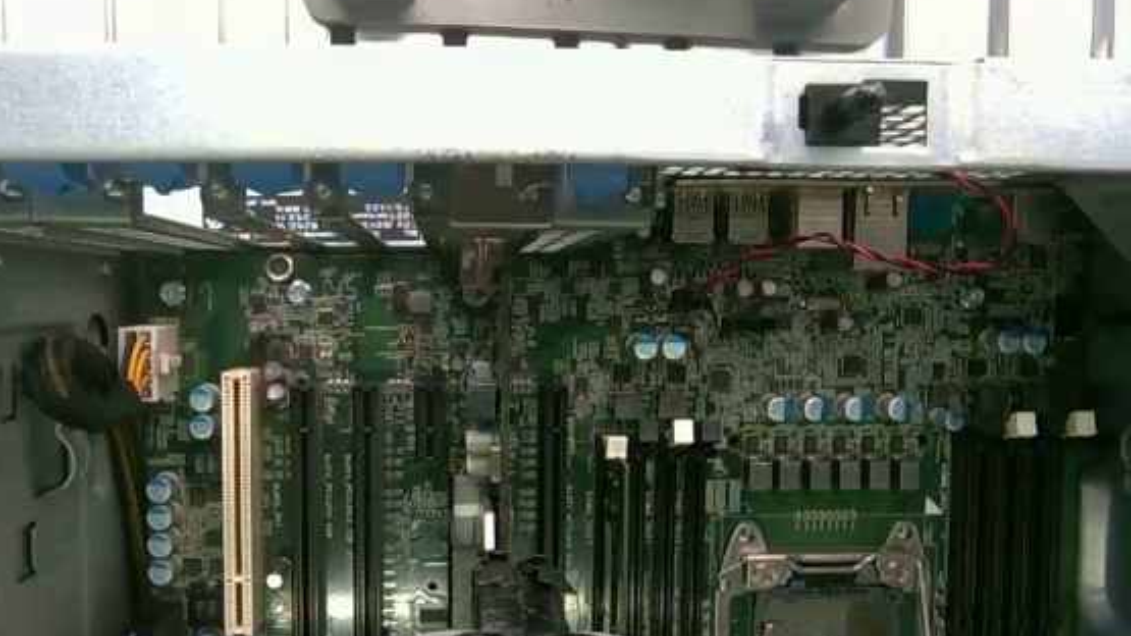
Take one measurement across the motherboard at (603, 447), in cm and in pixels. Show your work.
Real size ≈ 27.5 cm
Opposite edges: (147, 430), (953, 461)
Apparent size = √((953 - 147)² + (461 - 430)²) = 807 px
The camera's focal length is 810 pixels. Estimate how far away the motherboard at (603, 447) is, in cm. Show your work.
Distance from the camera = focal length × real size / apparent size = 810 × 27.5 / 807 = 27.6 cm
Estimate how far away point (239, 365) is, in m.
0.266
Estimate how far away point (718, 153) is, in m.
0.119
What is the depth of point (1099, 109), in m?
0.120
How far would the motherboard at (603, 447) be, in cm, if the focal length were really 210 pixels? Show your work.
Distance from the camera = focal length × real size / apparent size = 210 × 27.5 / 807 = 7.2 cm
